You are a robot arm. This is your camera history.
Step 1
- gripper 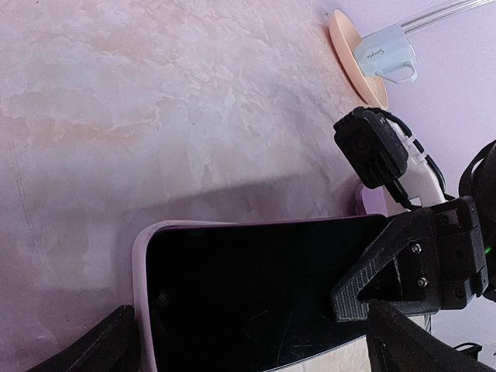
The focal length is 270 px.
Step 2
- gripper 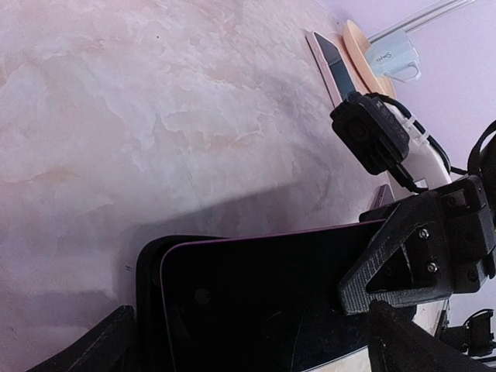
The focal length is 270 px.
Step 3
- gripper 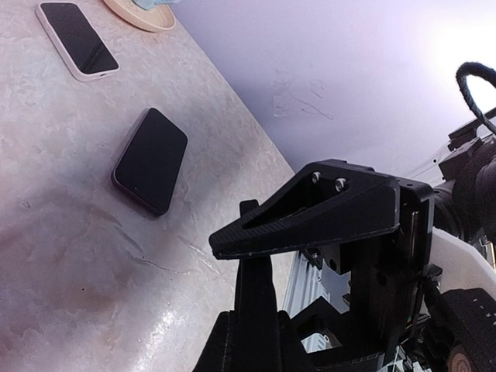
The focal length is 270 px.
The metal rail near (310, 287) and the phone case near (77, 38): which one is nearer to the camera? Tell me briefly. The nearer one is the phone case.
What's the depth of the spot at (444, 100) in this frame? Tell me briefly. Estimated at 57.0 cm.
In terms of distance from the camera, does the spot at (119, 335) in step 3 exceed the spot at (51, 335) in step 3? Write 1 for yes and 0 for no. 1
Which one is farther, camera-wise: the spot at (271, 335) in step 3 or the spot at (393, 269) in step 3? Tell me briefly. The spot at (393, 269) in step 3 is farther.
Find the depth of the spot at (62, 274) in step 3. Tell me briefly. About 16.5 cm.
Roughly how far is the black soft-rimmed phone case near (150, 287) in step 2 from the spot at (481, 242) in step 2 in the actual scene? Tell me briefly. Roughly 17.1 cm.
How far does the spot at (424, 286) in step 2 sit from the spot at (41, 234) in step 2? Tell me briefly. I'd say 18.9 cm.
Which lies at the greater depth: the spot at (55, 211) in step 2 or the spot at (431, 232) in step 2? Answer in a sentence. The spot at (431, 232) in step 2 is the more distant one.
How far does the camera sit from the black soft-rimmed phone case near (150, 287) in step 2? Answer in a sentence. The black soft-rimmed phone case near (150, 287) in step 2 sits about 9.7 cm away.
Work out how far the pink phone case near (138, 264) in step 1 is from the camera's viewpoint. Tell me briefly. Approximately 9.6 cm.
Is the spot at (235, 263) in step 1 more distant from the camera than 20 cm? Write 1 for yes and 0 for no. 0
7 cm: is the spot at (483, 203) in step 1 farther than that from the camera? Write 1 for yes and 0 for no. 1
